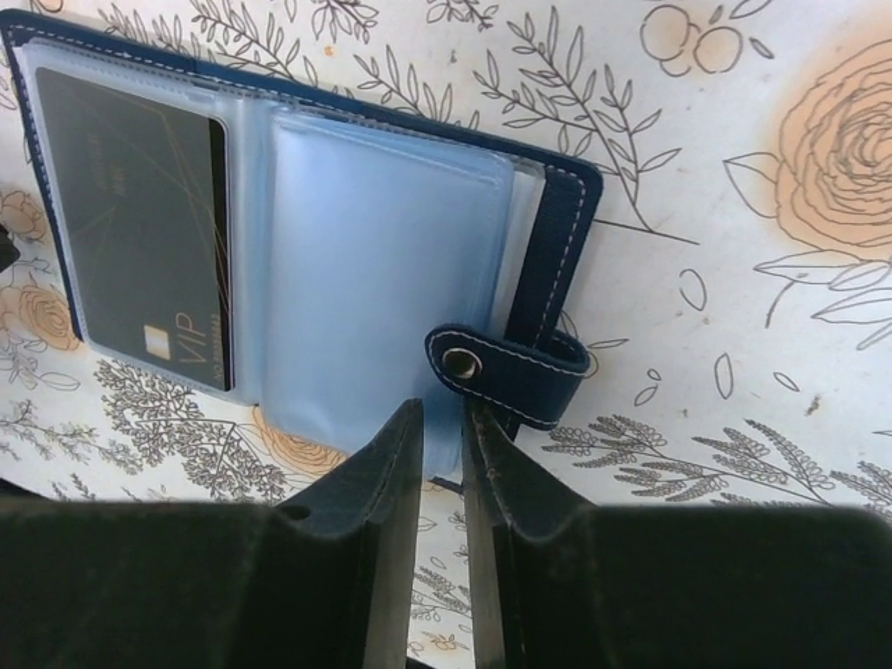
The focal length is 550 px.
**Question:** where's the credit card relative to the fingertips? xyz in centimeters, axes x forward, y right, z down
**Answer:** (-0.9, -7.9, -6.6)

